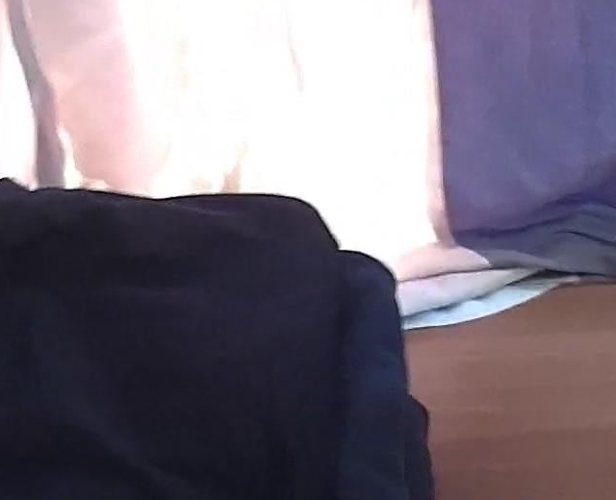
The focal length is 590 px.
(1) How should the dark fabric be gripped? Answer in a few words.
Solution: Gently pinch a fold.
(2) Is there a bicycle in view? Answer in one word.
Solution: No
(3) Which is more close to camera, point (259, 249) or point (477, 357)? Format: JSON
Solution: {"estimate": "point (259, 249)"}
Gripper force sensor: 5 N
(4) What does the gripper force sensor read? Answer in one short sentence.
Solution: The gripper force sensor reads 5 N.
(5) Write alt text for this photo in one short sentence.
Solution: Dark folded fabric lies in front of bright pale and purple cloth beside a brown surface.
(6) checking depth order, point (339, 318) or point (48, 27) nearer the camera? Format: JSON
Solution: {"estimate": "point (339, 318)"}
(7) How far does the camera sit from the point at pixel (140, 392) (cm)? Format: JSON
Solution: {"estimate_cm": 18.0}
